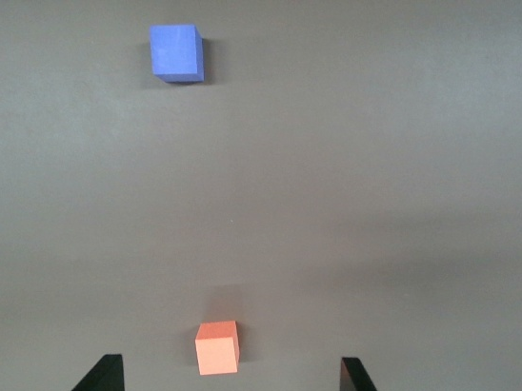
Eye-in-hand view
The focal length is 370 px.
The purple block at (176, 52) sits 479 mm from the camera.
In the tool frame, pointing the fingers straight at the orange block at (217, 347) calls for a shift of 52 mm to the left and 174 mm down.
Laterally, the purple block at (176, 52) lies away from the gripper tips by 94 mm to the left.
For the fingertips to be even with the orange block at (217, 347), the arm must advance 401 mm.
